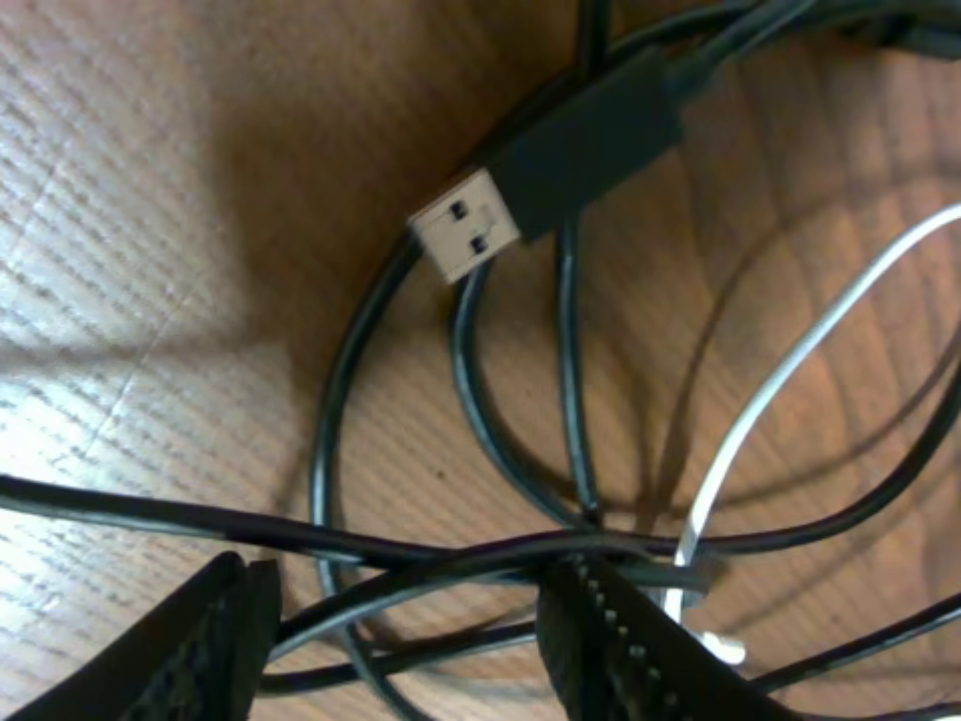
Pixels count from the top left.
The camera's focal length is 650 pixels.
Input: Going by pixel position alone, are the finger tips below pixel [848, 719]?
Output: No.
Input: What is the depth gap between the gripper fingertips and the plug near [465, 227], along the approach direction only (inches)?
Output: Roughly 1.0 in ahead of the tips.
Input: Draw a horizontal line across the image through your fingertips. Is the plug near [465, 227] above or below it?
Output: In the image, the plug near [465, 227] is above the fingertips.
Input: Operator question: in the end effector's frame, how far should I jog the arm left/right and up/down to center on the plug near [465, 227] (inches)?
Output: The gripper should go 0.4 in right and 1.9 in up.
